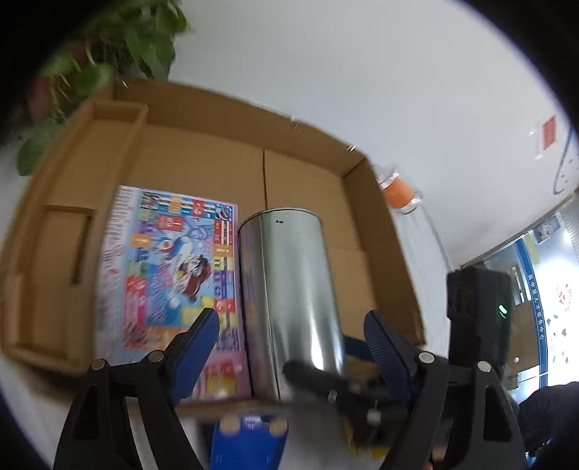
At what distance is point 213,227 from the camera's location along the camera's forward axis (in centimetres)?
22.0

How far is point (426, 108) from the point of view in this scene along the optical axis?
0.366 metres

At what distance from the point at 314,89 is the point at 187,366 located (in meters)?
0.462

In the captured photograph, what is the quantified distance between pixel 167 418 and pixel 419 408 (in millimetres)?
73

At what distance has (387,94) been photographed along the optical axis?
0.351 meters

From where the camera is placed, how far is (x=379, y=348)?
0.090 m

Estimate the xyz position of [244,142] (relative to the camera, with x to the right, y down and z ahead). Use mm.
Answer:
(-66, -153, 298)

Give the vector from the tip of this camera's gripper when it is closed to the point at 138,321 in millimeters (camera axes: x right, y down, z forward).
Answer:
(-125, 27, 17)

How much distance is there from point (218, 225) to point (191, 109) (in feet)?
0.551

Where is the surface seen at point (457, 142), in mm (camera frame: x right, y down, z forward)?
(468, -291, 440)

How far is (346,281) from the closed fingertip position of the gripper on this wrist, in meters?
0.173

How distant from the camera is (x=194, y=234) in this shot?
0.675ft

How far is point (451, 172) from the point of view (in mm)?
549

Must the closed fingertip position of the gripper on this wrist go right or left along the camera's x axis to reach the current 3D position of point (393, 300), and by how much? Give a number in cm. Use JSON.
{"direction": "right", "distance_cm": 14.2}

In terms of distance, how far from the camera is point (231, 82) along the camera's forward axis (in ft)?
1.070

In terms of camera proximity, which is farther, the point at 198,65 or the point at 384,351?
the point at 198,65

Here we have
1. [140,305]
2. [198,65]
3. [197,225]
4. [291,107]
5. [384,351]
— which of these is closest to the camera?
[384,351]

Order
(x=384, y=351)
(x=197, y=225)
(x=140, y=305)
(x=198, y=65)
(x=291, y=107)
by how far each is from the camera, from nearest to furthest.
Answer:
(x=384, y=351), (x=140, y=305), (x=197, y=225), (x=198, y=65), (x=291, y=107)

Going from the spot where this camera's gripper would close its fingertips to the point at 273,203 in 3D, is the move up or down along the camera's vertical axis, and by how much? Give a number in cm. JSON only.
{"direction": "up", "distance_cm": 9.0}

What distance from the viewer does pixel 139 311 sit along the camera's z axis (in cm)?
15.1

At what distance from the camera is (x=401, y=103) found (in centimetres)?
36.8

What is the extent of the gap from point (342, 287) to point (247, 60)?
0.411 m

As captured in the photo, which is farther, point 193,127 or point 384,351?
point 193,127

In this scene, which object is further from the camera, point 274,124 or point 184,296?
point 274,124

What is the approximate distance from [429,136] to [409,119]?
0.087 m

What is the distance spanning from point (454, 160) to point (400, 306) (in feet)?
1.788

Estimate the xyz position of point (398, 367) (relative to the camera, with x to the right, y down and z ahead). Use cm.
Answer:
(4.2, 4.6, 6.9)
